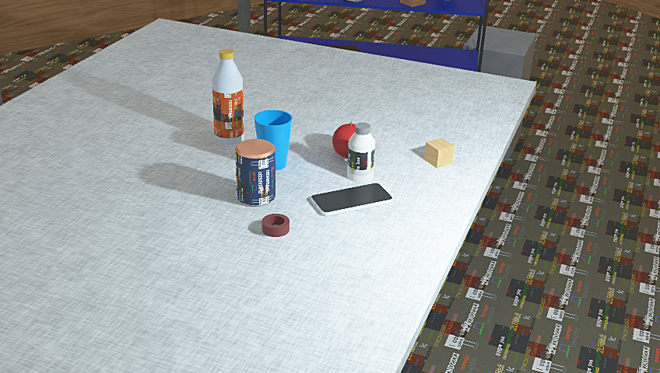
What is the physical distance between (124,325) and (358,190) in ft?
1.82

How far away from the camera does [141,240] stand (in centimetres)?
150.2

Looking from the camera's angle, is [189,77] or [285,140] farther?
[189,77]

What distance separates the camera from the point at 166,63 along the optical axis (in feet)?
7.29

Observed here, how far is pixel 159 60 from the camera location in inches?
88.16

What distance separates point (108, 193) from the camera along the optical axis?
1.64 meters

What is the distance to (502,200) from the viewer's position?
2.94 meters

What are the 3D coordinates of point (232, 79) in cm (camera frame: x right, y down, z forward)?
(-20.2, -22.1, 176.4)

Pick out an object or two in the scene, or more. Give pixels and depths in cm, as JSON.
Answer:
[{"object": "bottle", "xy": [228, 100], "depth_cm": 178.0}]

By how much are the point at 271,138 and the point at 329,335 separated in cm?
52.4

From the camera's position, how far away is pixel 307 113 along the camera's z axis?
197.8 cm

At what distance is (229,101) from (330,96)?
356 mm

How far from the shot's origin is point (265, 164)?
1.57 m

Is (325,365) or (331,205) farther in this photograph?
(331,205)

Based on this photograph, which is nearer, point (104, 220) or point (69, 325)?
point (69, 325)

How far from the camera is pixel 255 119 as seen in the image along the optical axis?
1.70 metres

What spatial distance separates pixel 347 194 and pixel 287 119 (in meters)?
0.21

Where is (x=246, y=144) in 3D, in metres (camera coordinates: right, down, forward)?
(-0.156, -0.078, 1.592)
